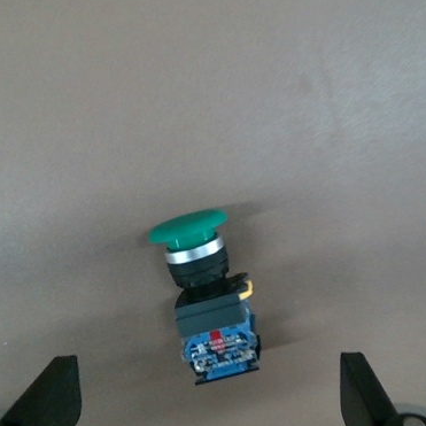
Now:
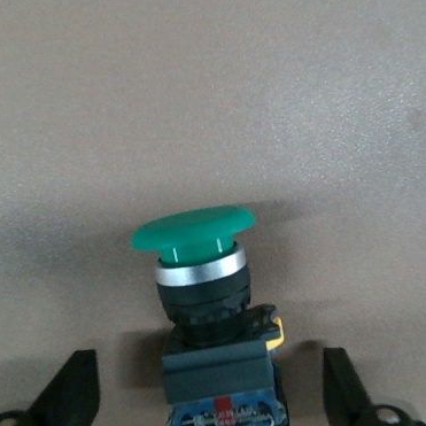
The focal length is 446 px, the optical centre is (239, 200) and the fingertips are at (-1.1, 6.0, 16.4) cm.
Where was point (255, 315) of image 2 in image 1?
[234, 280]
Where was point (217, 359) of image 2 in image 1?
[209, 307]
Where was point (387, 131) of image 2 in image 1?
[314, 149]
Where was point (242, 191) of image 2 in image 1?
[220, 197]
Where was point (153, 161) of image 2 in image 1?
[156, 183]
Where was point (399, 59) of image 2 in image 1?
[317, 100]
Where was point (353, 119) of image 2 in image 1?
[289, 144]
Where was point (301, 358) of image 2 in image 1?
[266, 304]
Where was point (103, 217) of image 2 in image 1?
[127, 223]
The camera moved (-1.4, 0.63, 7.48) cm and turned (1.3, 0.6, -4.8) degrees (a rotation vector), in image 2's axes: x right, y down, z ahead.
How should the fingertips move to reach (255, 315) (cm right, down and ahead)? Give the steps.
Match in image 1: (234, 280)
Lens distortion: small
Corrected for the turn = (234, 280) rotated by (-1.3, -0.6, 4.8) degrees = (222, 290)
Parallax in x = 222 - 255 = -33 px
Pixels from centre = 222 - 239 = -17 px
Depth = (focal length · move right - pixels from centre · move ahead) / parallax = (446 · (-1.4) - (-17) · 7.48) / (-33) = (-624.4 - (-127.16)) / (-33) = -497.24 / (-33) = 15.1 cm
Right of the camera = (x - centre x) · depth / focal length = (255 - 239) · 15.1 / 446 = 0.5 cm
Down from the camera = (y - centre y) · depth / focal length = (315 - 200) · 15.1 / 446 = 3.9 cm
From the fingertips = (right, down, depth) - fingertips = (0.5, 3.9, 15.1) - (-1.1, 6.0, 16.4) = (1.6, -2.1, -1.3) cm
If I closed now, would that point be between the fingertips? no
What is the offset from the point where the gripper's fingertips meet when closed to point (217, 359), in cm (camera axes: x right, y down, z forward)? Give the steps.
Match in image 1: (209, 307)
Lens distortion: small
Corrected for the turn = (209, 307) rotated by (-1.3, -0.6, 4.8) degrees = (195, 315)
Parallax in y = 315 - 359 = -44 px
Pixels from centre = 315 - 200 = 115 px
Depth = (focal length · move down - pixels from centre · move ahead) / parallax = (446 · 0.63 - 115 · 7.48) / (-44) = (280.98 - 860.2) / (-44) = -579.22 / (-44) = 13.2 cm
Right of the camera = (x - centre x) · depth / focal length = (217 - 239) · 13.2 / 446 = -0.7 cm
Down from the camera = (y - centre y) · depth / focal length = (359 - 200) · 13.2 / 446 = 4.7 cm
From the fingertips = (right, down, depth) - fingertips = (-0.7, 4.7, 13.2) - (-1.1, 6.0, 16.4) = (0.4, -1.3, -3.2) cm
If I closed now, would that point be between the fingertips? maybe
